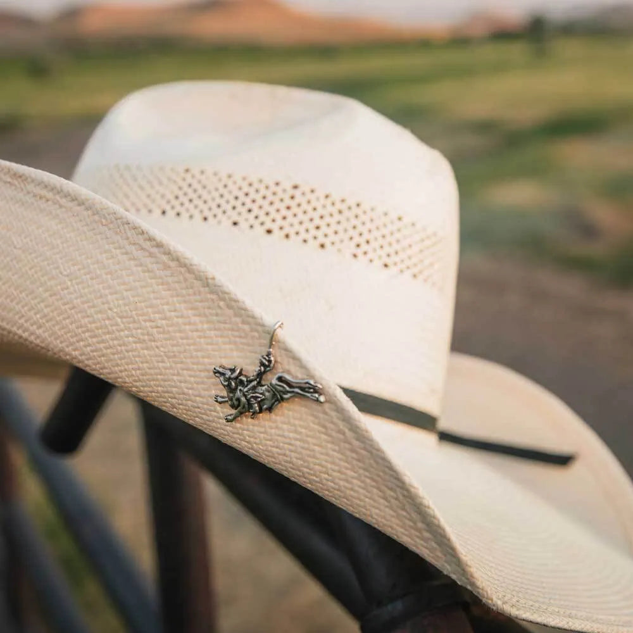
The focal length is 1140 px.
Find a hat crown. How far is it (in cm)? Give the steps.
Position in the image: (301, 218)
Edges: (127, 97), (450, 325)
Size in the image = sqrt((450 - 127)^2 + (325 - 97)^2) = 395 px
Physical size: about 17.5 cm
Depth = focal length * physical size / size in the image = 1140 * 17.5 / 395 = 50.5 cm
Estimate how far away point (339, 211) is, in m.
0.498
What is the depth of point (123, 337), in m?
0.419
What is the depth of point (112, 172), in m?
0.516
